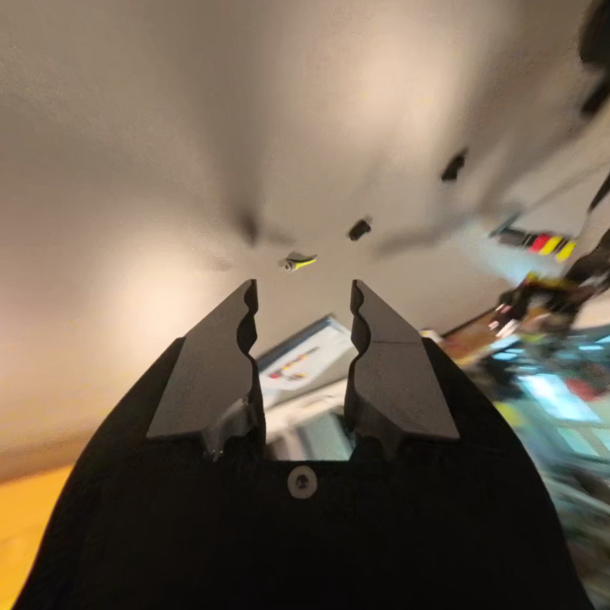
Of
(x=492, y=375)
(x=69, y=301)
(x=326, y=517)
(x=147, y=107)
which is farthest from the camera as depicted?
(x=492, y=375)

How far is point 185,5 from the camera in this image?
0.071 m

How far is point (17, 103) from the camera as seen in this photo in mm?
74

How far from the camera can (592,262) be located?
0.173 meters

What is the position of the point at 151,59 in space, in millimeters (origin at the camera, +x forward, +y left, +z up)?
(76, 46, 73)

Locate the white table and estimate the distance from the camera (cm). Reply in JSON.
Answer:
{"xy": [231, 115], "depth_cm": 9.5}

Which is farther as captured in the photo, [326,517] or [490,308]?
[490,308]

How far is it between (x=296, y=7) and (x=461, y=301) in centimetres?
35.9

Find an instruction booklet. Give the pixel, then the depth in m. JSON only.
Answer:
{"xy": [303, 359], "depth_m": 0.288}

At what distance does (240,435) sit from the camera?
7.2 cm

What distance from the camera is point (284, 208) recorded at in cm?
13.5

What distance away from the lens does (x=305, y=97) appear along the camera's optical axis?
9.8cm

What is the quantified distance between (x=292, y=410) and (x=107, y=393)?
1.077ft

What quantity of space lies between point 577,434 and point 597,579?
78.99 inches

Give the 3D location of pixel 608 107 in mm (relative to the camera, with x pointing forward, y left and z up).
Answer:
(158, -188, 122)

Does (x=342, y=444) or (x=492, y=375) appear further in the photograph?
(x=342, y=444)

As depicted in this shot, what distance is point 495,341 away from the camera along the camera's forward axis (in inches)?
17.23

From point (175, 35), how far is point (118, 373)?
0.212m

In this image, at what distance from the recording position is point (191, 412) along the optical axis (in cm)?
6.7
